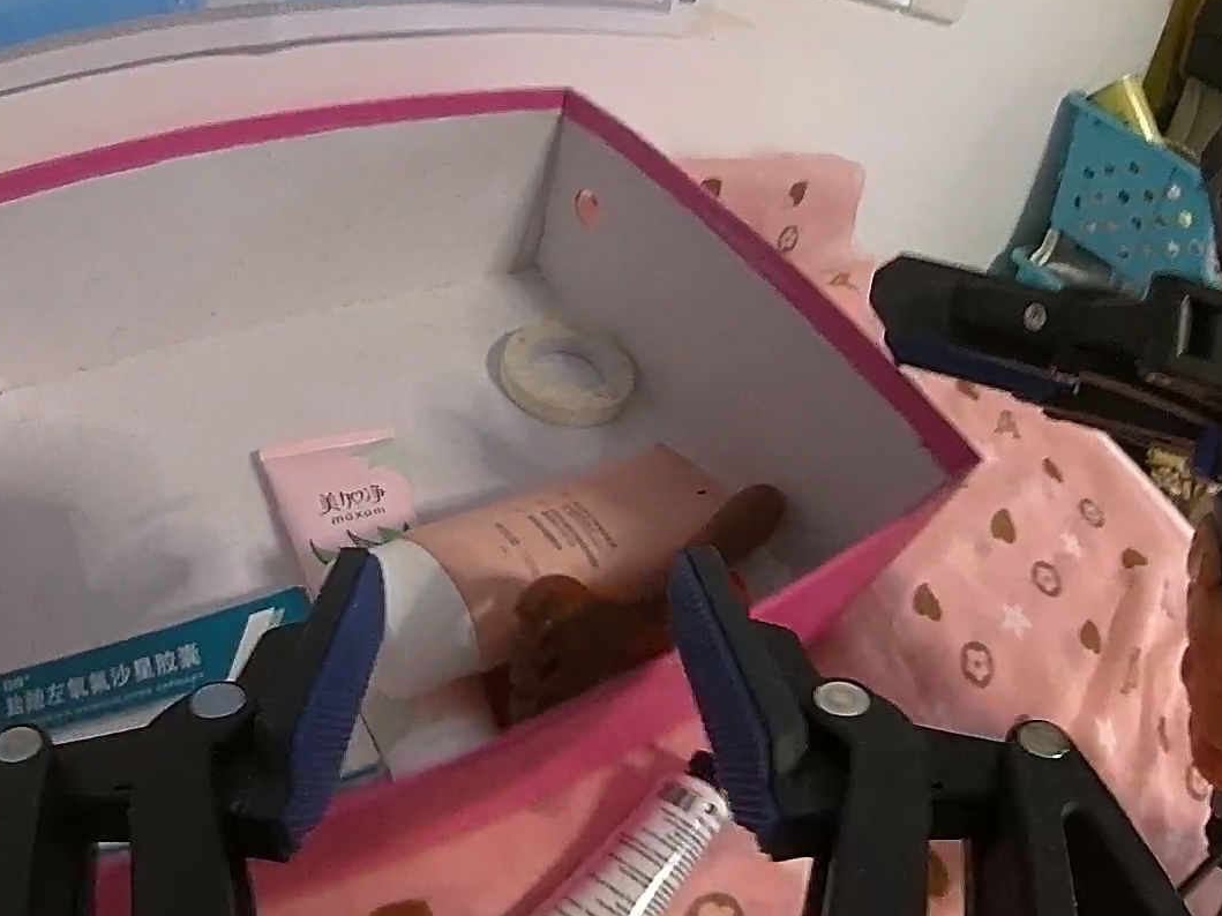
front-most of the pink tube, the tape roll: the pink tube
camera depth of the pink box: 23.9 cm
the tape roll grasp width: 6.0 cm
